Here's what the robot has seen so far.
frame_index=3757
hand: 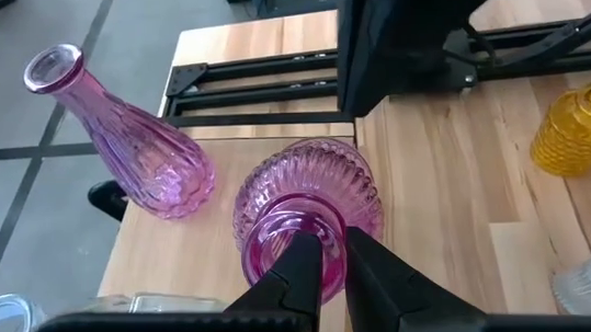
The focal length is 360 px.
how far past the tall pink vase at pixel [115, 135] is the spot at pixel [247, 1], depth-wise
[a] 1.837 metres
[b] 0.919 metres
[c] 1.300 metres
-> a
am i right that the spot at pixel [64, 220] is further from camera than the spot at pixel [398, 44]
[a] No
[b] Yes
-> b
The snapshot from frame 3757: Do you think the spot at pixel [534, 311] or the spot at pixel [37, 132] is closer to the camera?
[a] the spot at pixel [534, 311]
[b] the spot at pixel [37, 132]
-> a
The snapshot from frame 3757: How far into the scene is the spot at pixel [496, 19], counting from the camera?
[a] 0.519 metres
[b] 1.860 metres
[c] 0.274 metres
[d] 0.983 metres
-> a
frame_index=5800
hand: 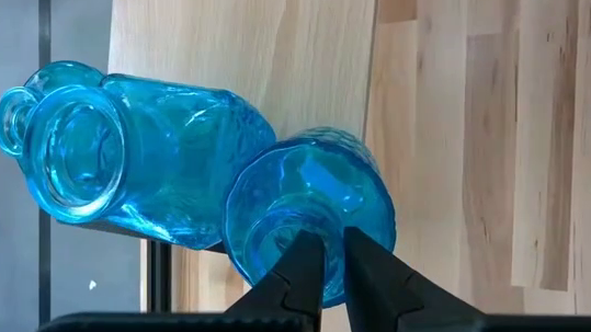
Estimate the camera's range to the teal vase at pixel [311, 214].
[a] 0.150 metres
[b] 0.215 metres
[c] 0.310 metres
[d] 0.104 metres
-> d
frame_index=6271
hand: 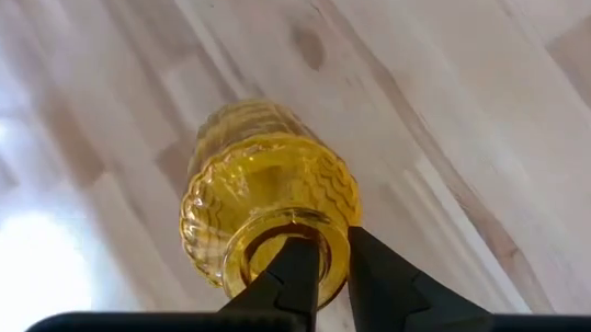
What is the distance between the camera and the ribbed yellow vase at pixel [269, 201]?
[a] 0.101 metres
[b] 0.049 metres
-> a
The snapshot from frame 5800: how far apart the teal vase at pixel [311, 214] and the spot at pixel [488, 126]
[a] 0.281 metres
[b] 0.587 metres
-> a
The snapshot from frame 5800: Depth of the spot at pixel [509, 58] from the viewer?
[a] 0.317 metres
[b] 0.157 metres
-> a
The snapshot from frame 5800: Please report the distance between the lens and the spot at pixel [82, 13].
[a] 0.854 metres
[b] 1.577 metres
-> b
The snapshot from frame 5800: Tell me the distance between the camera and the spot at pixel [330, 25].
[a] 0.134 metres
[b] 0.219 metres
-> b
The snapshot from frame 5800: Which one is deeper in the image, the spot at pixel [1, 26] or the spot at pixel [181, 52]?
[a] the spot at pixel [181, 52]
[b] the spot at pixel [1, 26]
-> b
